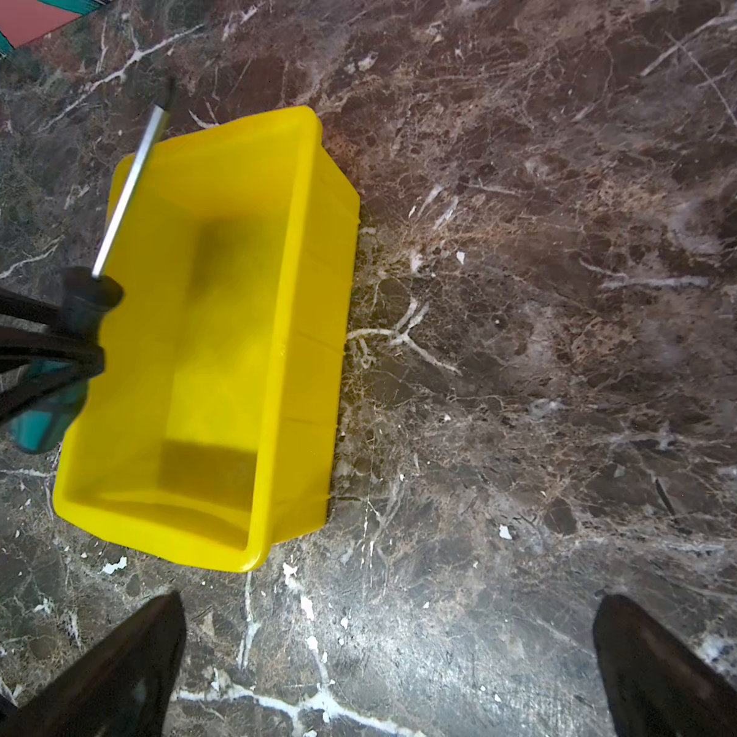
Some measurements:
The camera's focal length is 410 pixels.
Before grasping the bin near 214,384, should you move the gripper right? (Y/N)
N
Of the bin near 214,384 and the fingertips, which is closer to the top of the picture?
the bin near 214,384
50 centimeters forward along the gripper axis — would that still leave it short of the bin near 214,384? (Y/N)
N
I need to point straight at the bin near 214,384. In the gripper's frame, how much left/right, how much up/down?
left 13.1 centimeters, then down 5.8 centimeters
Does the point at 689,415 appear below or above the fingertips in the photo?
above
